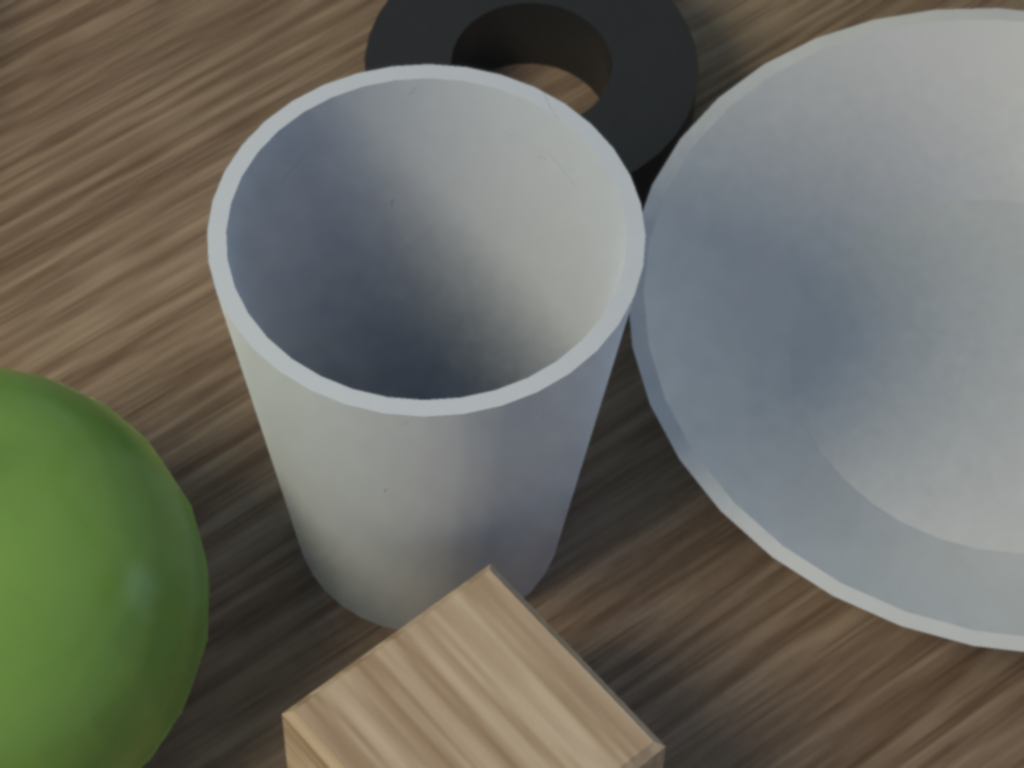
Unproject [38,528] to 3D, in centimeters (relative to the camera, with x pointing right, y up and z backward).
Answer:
(-7.4, -2.3, -44.5)

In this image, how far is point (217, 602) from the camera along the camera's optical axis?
1.704 ft

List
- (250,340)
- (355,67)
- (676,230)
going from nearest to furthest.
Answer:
(250,340) < (676,230) < (355,67)

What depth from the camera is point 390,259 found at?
506 millimetres

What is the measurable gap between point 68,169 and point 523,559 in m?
0.14

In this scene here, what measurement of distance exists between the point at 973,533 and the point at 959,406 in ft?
0.09

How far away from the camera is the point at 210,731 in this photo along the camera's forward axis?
0.51 m

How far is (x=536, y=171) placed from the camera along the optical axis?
0.48 meters

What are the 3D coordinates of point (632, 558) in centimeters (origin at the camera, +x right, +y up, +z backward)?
(2.2, -3.2, -52.6)

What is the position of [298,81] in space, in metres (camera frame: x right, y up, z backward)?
(-0.044, 0.062, -0.588)

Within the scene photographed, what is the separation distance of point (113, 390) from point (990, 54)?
0.609ft

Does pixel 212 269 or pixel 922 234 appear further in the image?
pixel 922 234

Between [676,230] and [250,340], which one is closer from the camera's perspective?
[250,340]

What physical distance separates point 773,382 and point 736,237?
0.099ft

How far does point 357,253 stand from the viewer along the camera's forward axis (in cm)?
50.2

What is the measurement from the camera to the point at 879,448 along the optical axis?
536 millimetres

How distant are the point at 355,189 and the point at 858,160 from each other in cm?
12.2

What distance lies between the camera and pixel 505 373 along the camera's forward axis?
20.65 inches

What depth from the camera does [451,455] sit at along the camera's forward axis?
45.1 cm

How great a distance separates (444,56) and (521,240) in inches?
3.24

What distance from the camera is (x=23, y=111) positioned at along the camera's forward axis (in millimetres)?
582

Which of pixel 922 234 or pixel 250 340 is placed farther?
pixel 922 234

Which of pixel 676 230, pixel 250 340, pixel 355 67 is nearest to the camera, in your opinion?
pixel 250 340
